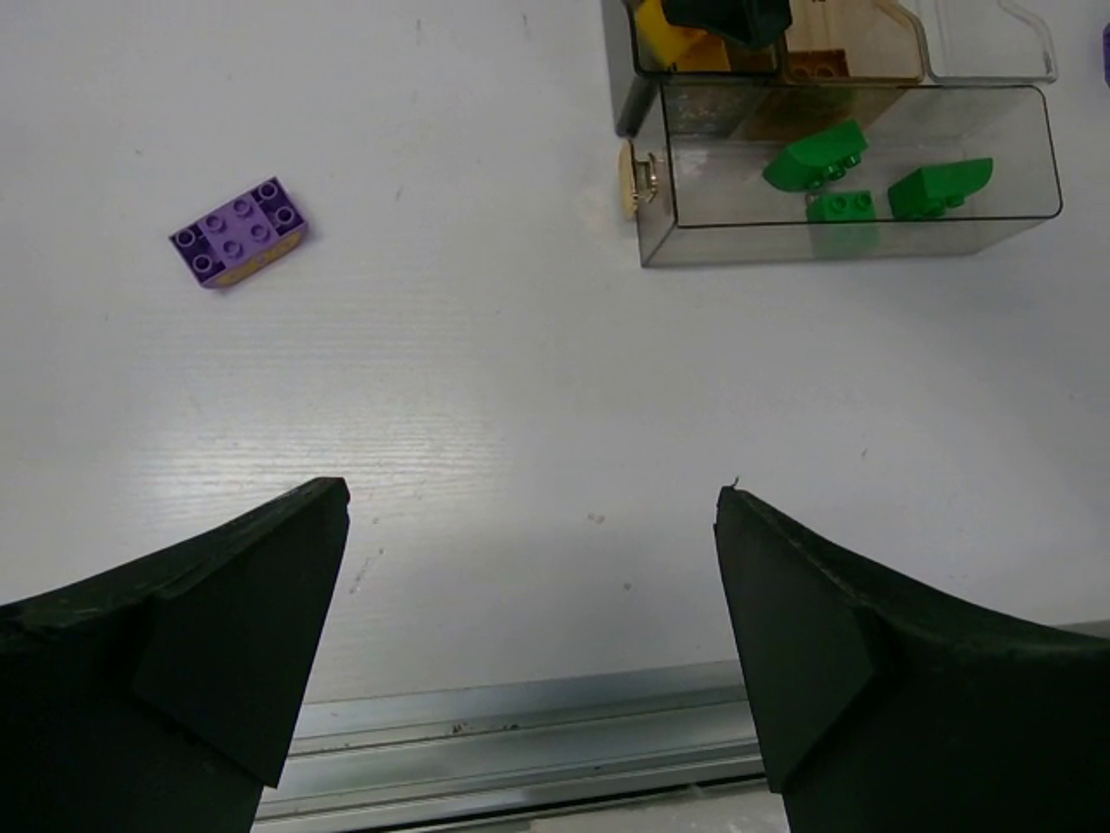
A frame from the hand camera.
Please, the length of the purple brick at pixel [238, 229]? In cm, please.

6.1 cm

What's the range from the camera to the purple brick at pixel [238, 229]? In cm, please.

35.0 cm

Tell me the distance from the viewpoint to the tray at pixel [833, 247]. In cm, please.

38.8 cm

